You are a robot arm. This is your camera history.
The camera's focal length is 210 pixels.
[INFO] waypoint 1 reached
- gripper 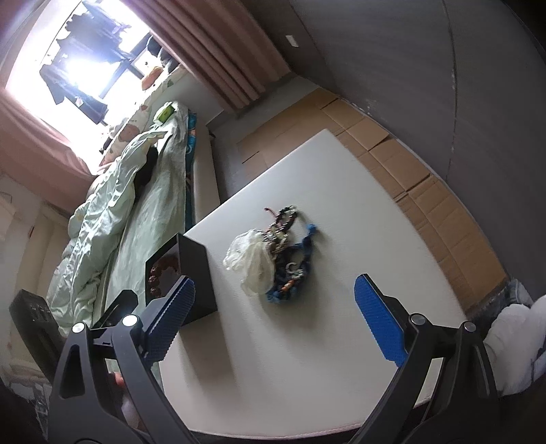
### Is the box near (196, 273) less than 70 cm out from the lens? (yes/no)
Yes.

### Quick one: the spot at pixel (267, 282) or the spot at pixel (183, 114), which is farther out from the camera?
That would be the spot at pixel (183, 114).

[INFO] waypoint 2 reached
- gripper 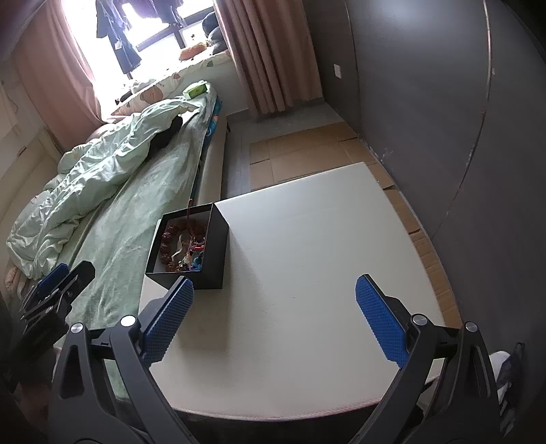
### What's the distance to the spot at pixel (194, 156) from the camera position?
Estimated at 75.7 cm.

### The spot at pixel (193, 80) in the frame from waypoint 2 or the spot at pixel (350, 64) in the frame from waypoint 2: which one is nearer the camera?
Pretty sure it's the spot at pixel (350, 64) in the frame from waypoint 2.

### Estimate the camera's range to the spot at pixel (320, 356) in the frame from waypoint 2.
It's about 19.8 cm away.

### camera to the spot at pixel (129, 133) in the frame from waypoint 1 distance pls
The depth is 138.3 cm.

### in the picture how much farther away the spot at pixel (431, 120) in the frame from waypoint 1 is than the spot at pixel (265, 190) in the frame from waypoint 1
That's about 11.2 cm.

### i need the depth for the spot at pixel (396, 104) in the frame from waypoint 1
Around 56.4 cm.

